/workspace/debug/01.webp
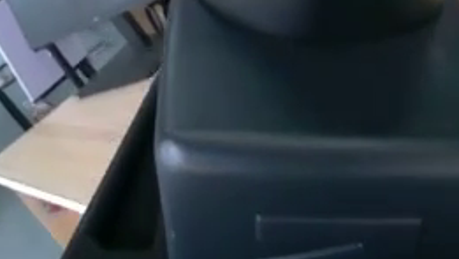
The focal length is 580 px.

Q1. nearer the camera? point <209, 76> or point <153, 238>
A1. point <209, 76>

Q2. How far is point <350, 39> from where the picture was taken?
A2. approximately 6.6 cm

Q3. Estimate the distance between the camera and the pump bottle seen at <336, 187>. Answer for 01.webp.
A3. approximately 5.8 cm

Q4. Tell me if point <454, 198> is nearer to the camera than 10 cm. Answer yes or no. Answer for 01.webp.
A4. yes

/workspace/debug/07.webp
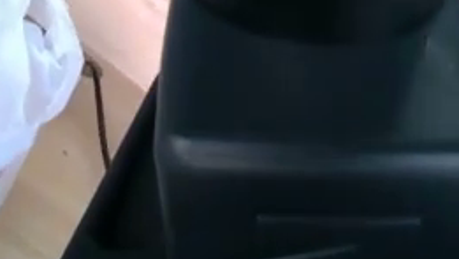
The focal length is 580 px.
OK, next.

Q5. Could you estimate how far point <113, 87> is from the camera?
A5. approximately 54.3 cm

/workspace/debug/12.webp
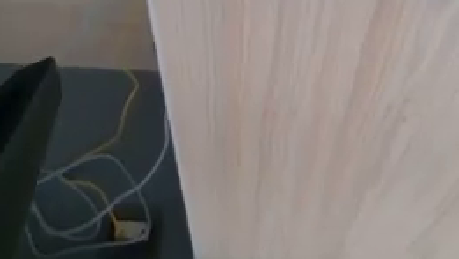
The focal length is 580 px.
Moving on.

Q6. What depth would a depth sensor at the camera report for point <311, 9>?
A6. approximately 41.1 cm

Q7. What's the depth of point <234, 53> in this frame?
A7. approximately 46.4 cm

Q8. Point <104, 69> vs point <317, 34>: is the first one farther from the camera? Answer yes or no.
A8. yes

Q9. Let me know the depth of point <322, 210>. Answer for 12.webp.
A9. approximately 74.7 cm

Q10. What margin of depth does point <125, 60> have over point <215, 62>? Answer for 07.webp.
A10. approximately 51.0 cm

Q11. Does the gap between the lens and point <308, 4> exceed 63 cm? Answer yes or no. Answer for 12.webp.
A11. no

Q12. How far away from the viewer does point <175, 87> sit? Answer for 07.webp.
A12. approximately 6.2 cm

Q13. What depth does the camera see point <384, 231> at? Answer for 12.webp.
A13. approximately 80.9 cm

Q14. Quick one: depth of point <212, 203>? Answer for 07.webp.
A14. approximately 5.9 cm

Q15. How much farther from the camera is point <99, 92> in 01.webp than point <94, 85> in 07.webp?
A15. 66.7 cm

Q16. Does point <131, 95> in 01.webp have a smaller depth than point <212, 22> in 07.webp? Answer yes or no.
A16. no

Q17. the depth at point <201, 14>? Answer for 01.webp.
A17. approximately 7.0 cm

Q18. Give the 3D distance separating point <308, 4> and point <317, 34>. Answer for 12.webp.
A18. approximately 3.6 cm

